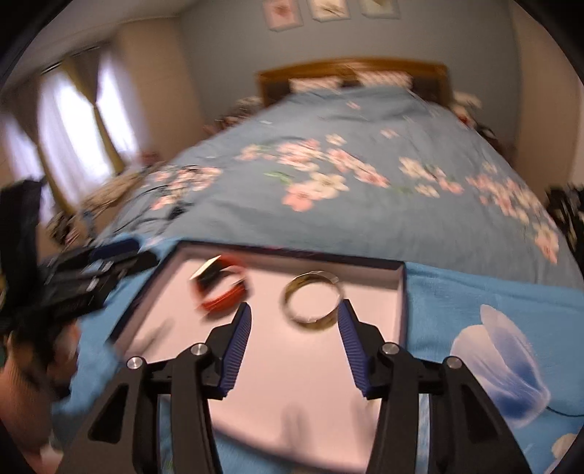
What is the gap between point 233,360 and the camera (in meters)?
0.080

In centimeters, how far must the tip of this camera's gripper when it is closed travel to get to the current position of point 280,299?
10.5

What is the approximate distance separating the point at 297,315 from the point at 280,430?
0.112 m

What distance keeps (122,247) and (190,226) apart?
0.332 metres

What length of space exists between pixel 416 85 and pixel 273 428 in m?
2.142

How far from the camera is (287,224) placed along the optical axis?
1.440 ft

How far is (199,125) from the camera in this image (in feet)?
7.734

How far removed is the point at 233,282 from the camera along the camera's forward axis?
26.1 centimetres

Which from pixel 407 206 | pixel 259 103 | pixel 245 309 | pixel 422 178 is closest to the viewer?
pixel 245 309

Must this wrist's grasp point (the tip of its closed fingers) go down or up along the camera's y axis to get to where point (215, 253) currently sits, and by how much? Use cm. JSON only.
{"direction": "up", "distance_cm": 3.5}

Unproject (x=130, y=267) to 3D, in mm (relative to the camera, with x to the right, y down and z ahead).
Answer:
(-127, 12, 141)

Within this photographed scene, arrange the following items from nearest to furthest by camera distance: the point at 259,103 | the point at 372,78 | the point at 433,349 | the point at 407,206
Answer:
the point at 433,349 → the point at 407,206 → the point at 372,78 → the point at 259,103

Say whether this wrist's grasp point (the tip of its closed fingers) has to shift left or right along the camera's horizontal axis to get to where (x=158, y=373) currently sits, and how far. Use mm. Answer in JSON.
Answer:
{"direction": "left", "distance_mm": 52}

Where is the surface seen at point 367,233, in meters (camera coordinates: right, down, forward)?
(0.132, -0.035, 0.388)

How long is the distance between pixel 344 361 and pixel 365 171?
1.711ft

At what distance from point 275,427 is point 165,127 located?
278.1 centimetres

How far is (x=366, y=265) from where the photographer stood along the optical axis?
217 millimetres

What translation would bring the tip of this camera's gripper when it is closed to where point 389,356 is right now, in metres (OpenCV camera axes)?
(0.033, 0.001, -0.060)

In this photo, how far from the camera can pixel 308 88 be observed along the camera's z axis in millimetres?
1565

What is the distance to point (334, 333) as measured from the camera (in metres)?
0.195

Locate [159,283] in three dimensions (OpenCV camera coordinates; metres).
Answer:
(-0.186, 0.042, 0.269)

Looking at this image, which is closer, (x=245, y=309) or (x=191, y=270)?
(x=245, y=309)

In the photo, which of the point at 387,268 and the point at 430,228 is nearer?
the point at 387,268

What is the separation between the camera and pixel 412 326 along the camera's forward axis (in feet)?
0.592

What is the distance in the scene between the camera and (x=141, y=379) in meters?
0.054

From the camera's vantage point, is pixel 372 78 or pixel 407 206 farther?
pixel 372 78

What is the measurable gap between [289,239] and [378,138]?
0.654m
